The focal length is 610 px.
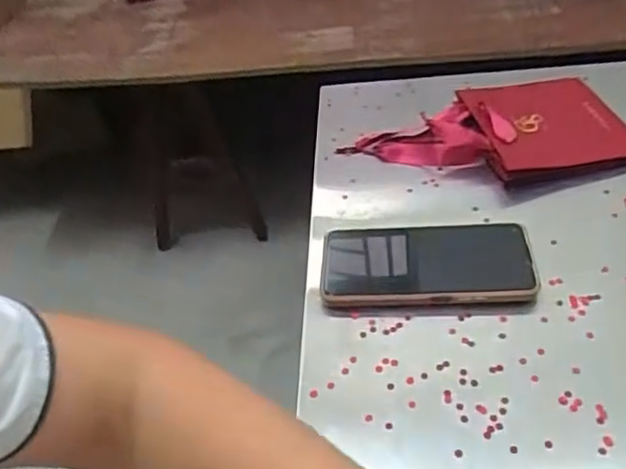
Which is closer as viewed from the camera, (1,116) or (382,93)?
(382,93)

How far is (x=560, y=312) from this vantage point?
44.2cm

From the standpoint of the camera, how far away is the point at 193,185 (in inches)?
65.50

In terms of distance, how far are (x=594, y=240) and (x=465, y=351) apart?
0.504ft

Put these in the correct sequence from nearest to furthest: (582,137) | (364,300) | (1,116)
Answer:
(364,300) < (582,137) < (1,116)

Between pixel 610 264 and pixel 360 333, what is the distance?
20.3 centimetres

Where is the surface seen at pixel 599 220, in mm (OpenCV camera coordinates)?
(241, -12, 501)

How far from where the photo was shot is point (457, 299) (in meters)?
0.452

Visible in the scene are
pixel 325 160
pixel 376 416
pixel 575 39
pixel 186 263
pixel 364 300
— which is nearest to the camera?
pixel 376 416

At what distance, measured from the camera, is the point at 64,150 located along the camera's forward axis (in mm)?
1810

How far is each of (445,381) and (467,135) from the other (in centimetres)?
25.3

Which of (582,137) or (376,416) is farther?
(582,137)

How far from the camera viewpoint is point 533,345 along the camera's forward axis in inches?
16.66

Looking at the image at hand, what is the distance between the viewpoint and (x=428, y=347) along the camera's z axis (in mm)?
430

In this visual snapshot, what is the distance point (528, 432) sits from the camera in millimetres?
378

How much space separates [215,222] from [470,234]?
1.248 m

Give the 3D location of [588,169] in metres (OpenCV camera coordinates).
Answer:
(0.248, -0.059, 0.538)

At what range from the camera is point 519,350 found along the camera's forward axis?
0.421m

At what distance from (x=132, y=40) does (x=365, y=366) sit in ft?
4.122

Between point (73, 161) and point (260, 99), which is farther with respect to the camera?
point (73, 161)

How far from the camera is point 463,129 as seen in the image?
574 millimetres

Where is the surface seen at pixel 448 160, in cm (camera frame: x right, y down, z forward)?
(12.7, -6.9, 56.5)

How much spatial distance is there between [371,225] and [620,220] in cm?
20.9
